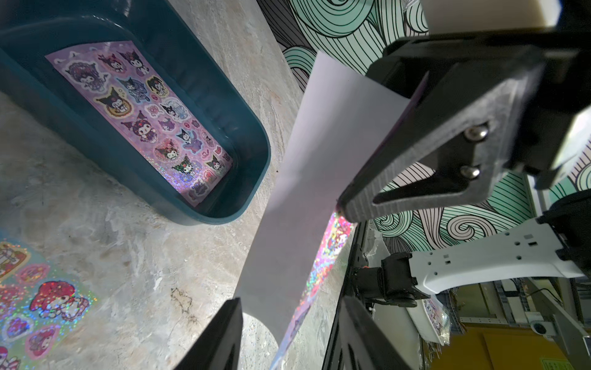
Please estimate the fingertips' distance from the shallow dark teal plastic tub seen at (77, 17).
around 0.319 meters
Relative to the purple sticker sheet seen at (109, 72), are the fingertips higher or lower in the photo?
lower
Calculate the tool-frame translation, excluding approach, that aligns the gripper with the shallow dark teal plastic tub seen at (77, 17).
left by 0.213 meters, up by 0.137 meters
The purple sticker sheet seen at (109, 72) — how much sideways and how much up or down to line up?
left by 0.192 meters, up by 0.092 meters
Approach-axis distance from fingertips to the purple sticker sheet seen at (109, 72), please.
around 0.185 meters
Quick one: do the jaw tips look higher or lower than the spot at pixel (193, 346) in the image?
higher
